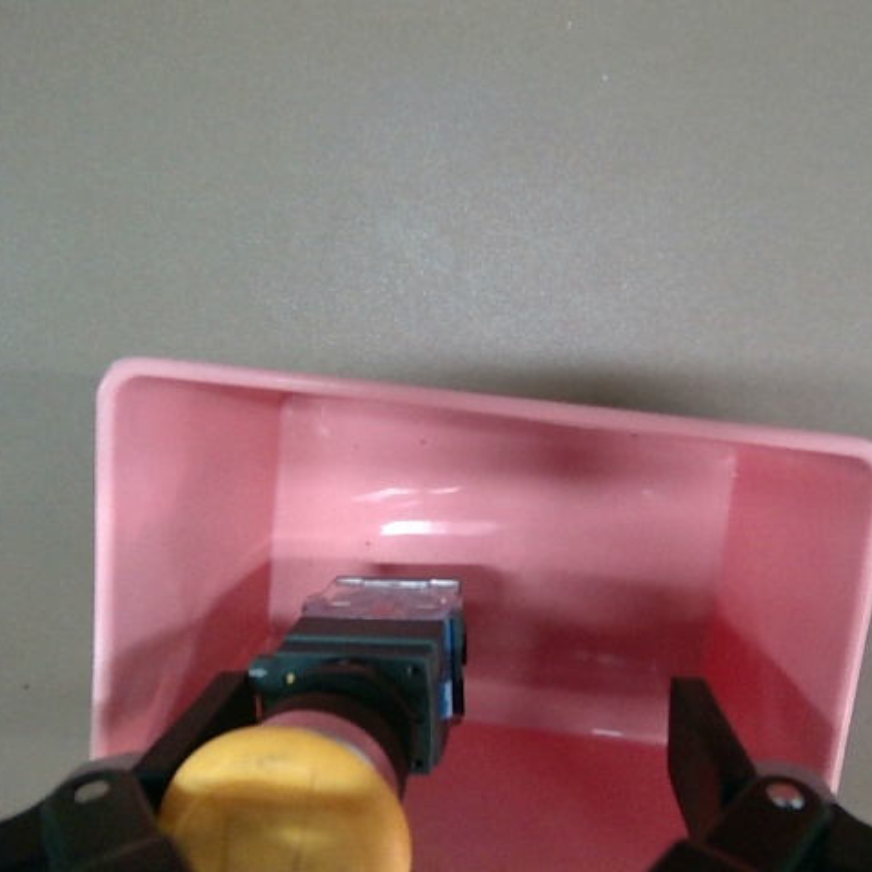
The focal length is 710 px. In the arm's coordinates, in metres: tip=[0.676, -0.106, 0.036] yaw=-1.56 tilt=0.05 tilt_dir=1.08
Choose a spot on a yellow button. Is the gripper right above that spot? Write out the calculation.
Yellow button: pixel (293, 811)
Going straight down, the gripper lands at: (468, 694)
Offset right in the picture ≈ -0.020 m
Offset up in the picture ≈ 0.011 m (measured in the arm's xy plane; from this camera angle, the point appears below the landing spot)
Picture right, in the arm's axes = (cos(yaw), sin(yaw)) = (cos(-1.56), sin(-1.56)) = (0.011, -1.000)
Picture up, in the arm's axes = (-sin(yaw), cos(yaw)) = (1.000, 0.011)
Move = offset right · picture right + offset up · picture up = -0.020 · (0.011, -1.000) + 0.011 · (1.000, 0.011) = (0.011, 0.020) m
Target = tip + move = (0.676, -0.106) + (0.011, 0.020) = (0.687, -0.086) m
Distance to move = √(0.011² + 0.020²) = 0.023 m
Lined up (within 0.02 m)? 0.023 ≥ 0.02, so no
